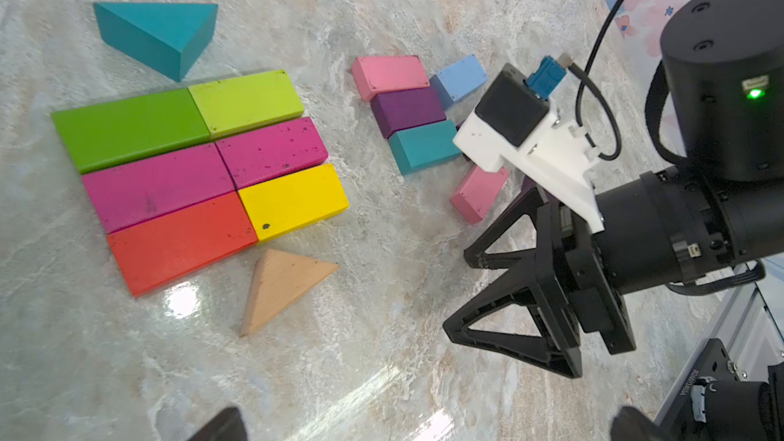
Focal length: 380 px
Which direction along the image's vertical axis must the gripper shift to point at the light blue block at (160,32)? up
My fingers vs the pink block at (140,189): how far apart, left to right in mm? 144 millimeters to the left
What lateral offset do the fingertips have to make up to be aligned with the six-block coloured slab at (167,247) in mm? 130 millimeters to the left
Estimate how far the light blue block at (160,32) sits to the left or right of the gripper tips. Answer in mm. 144 millimeters to the left
